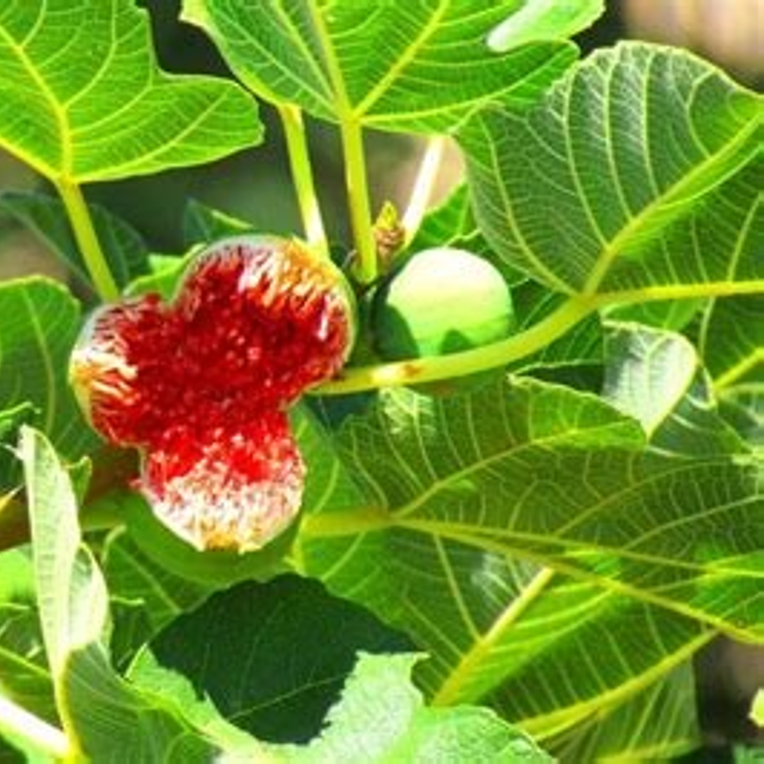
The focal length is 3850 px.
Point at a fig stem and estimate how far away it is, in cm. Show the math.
Position in the image: (460, 360)
Edges: (314, 392), (593, 311)
Apparent size = sqrt((593 - 314)**2 + (392 - 311)**2) = 291 px
Physical size ~ 5.3 cm
Distance from the camera = focal length * physical size / apparent size = 3850 * 5.3 / 291 = 70.1 cm
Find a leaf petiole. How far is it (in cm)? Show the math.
Position in the image: (357, 199)
Edges: (348, 119), (369, 282)
Apparent size = sqrt((369 - 348)**2 + (282 - 119)**2) = 164 px
Physical size ~ 3.1 cm
Distance from the camera = focal length * physical size / apparent size = 3850 * 3.1 / 164 = 72.8 cm
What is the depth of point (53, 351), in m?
0.825
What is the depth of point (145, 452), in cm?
70.0
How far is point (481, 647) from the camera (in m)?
0.817
